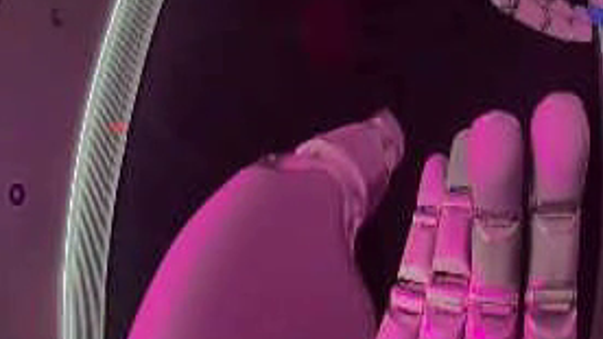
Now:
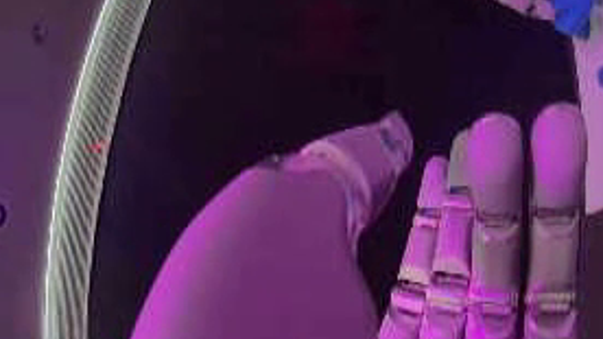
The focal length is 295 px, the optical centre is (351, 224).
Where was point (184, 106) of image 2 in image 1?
[204, 88]
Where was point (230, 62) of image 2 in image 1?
[250, 45]
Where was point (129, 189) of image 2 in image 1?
[148, 170]
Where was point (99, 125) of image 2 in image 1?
[119, 105]
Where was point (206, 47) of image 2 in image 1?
[226, 29]
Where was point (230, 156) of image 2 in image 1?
[250, 138]
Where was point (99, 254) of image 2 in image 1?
[117, 236]
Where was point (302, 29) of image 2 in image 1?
[323, 13]
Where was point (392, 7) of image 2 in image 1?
out of view
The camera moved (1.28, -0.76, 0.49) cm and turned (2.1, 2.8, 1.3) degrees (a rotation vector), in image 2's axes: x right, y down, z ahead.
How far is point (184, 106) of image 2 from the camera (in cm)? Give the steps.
In image 1: (204, 88)
Lens distortion: too large to triangulate
Estimated depth ≈ 101.1 cm
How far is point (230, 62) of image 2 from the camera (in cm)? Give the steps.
In image 1: (250, 45)
Lens distortion: too large to triangulate
Estimated depth ≈ 94.2 cm
